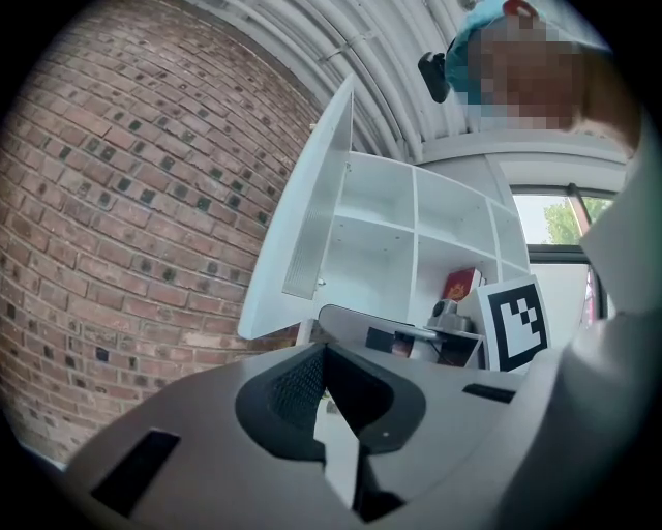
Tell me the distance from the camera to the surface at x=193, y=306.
37.7 centimeters

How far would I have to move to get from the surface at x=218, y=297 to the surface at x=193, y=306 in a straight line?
8.4 centimeters

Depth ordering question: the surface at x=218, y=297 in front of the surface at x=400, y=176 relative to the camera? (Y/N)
Y

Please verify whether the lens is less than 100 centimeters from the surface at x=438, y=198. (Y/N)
Y

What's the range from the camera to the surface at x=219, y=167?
41.8 centimeters

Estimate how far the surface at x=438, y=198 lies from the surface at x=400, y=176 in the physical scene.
23.0 centimeters

